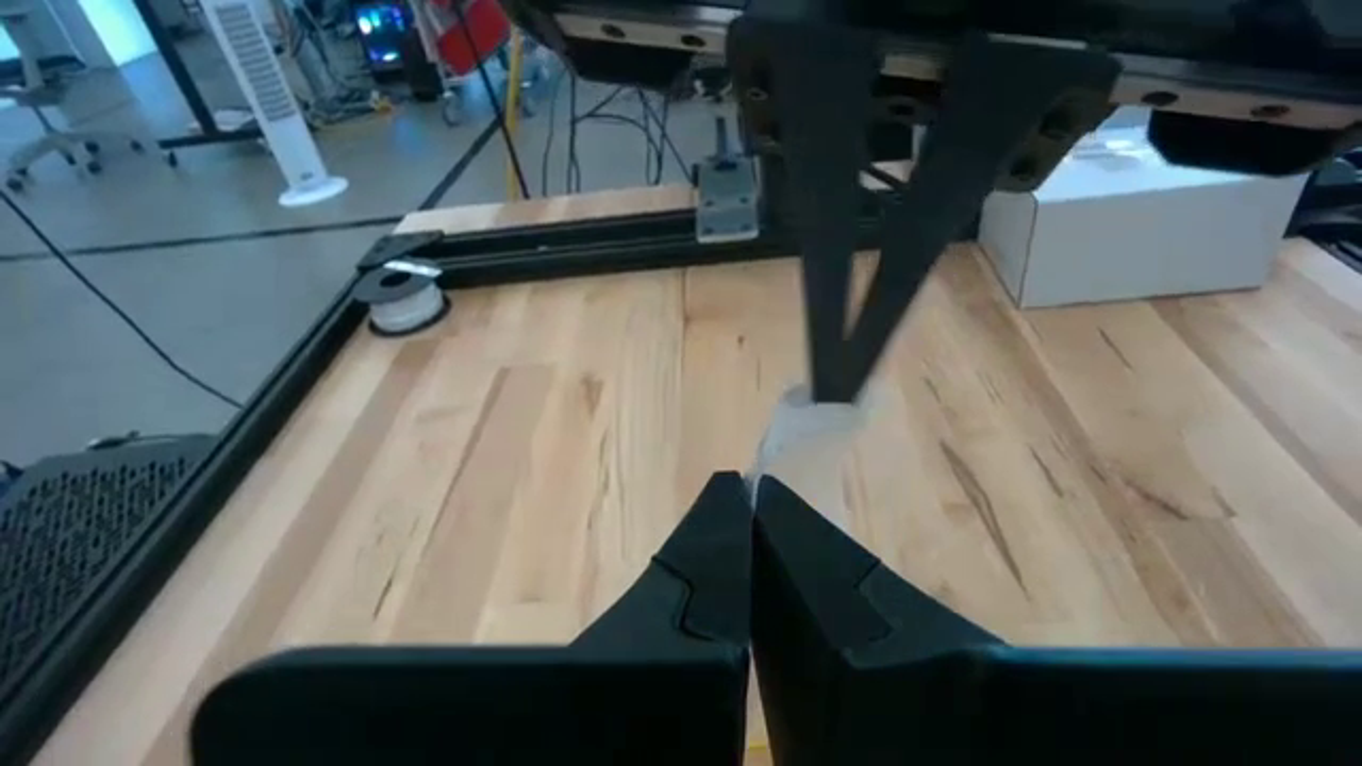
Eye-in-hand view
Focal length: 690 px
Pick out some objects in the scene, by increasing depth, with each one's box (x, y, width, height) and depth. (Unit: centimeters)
- white tape roll: [370, 283, 73, 51]; 53.8 cm
- white tower fan: [204, 0, 145, 206]; 305.4 cm

